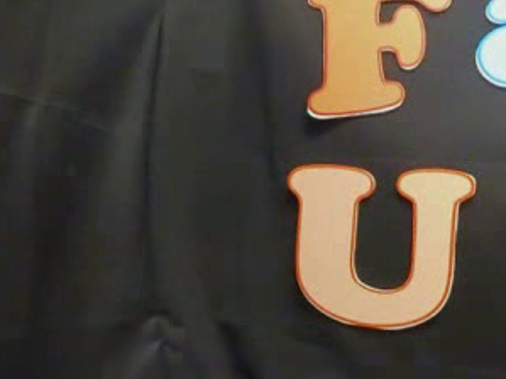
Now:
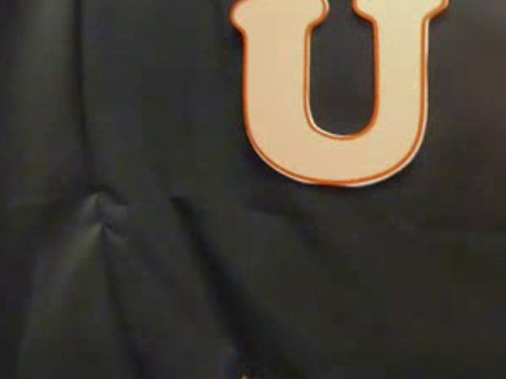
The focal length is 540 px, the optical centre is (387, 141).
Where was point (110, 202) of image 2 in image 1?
[169, 323]
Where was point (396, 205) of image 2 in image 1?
[422, 344]
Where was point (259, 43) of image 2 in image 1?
[313, 208]
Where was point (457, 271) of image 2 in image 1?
out of view
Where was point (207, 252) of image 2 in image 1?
[250, 372]
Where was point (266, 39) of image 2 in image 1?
[319, 206]
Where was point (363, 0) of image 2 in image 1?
[405, 183]
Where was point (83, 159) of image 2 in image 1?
[146, 286]
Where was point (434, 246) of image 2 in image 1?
[450, 377]
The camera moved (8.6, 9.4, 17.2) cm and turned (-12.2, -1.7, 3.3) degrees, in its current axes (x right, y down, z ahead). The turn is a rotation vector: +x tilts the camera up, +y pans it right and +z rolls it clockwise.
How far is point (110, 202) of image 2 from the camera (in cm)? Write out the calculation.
Same point in image 1: (169, 323)
Lens distortion: too large to triangulate
Depth ≈ 77.5 cm
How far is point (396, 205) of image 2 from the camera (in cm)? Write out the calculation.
Same point in image 1: (422, 344)
Lens distortion: too large to triangulate
Depth ≈ 70.7 cm
